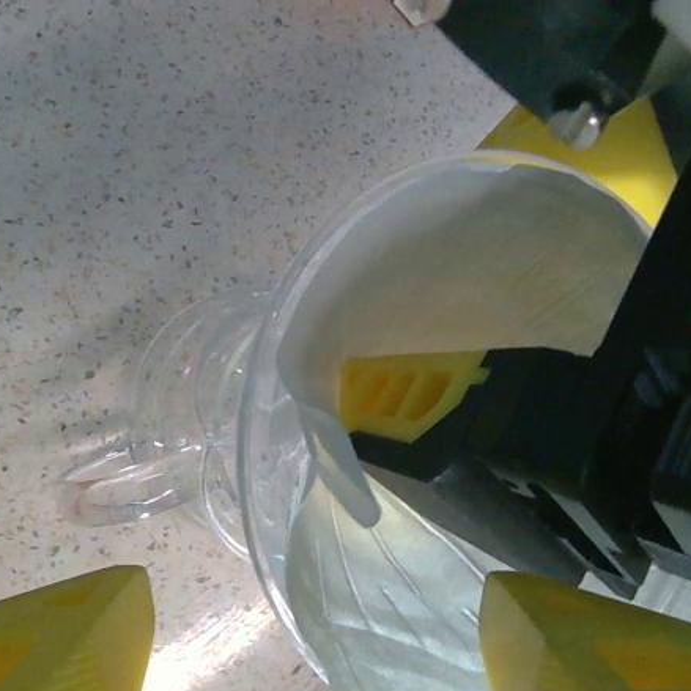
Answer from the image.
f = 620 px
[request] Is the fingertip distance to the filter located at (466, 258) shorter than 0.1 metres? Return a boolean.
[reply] true
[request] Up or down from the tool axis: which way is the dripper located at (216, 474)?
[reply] down
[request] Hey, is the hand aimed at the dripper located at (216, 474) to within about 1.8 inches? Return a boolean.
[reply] false
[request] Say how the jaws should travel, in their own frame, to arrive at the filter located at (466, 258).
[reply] 0.028 metres to the right, then 0.040 metres up, then 0.048 metres forward
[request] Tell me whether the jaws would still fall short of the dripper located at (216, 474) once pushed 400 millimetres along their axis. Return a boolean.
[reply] false
